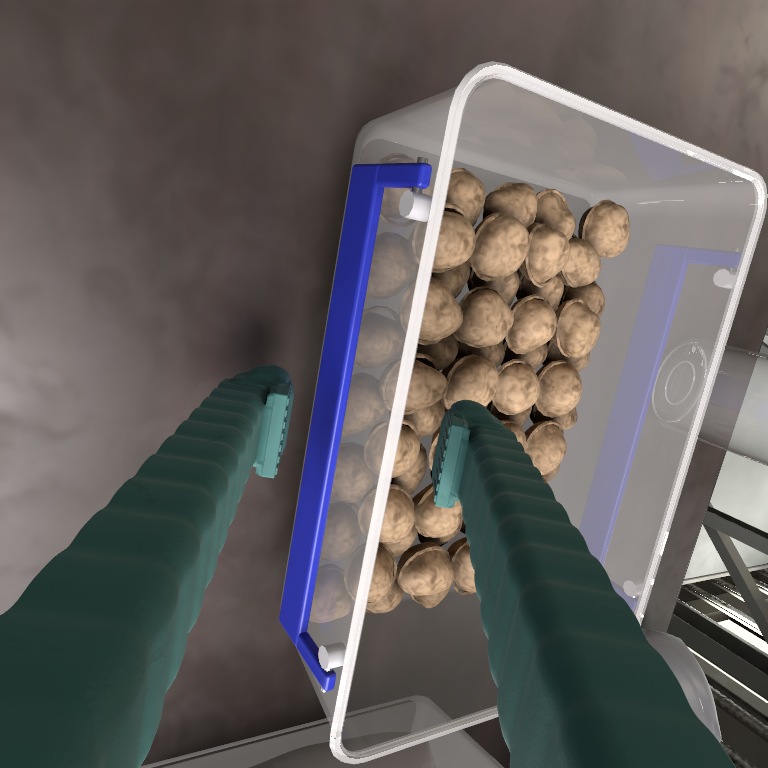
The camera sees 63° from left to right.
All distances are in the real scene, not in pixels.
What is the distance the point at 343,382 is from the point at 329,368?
0.047 ft

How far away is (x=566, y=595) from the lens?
12.6cm

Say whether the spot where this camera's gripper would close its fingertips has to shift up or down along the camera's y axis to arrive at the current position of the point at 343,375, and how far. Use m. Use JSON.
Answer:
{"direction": "up", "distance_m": 0.028}

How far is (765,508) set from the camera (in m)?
1.243

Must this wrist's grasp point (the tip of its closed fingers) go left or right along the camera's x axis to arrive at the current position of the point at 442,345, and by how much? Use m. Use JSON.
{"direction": "right", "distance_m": 0.045}

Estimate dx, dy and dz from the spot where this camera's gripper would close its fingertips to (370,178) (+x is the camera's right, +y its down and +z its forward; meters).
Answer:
(0.004, -0.118, -0.018)

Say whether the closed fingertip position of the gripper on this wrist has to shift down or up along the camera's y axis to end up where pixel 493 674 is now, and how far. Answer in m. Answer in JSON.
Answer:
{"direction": "down", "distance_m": 0.043}

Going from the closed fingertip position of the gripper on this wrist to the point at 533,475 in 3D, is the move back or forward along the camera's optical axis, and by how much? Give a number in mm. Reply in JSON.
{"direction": "back", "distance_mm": 84}

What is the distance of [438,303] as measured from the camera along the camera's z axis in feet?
1.105

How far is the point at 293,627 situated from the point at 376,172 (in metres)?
0.237

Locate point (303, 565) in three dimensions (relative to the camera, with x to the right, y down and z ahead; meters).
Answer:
(-0.042, 0.095, 0.328)

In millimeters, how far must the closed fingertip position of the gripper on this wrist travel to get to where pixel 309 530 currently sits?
63

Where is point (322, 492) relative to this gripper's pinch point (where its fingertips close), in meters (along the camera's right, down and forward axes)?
(-0.021, 0.031, 0.012)

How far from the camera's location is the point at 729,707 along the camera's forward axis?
90.9 centimetres

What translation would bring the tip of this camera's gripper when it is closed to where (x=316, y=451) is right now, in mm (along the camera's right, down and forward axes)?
(-25, 11, 18)

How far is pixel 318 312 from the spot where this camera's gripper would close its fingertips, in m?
0.091

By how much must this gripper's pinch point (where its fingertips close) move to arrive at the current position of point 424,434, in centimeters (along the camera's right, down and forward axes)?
(3.5, 0.7, 8.2)

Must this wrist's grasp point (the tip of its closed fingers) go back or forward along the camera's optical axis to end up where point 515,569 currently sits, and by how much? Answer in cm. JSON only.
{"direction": "back", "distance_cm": 15.9}

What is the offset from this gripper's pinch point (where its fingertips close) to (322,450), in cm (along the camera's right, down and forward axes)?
(-2.1, 0.9, 1.2)

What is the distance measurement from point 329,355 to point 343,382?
19mm
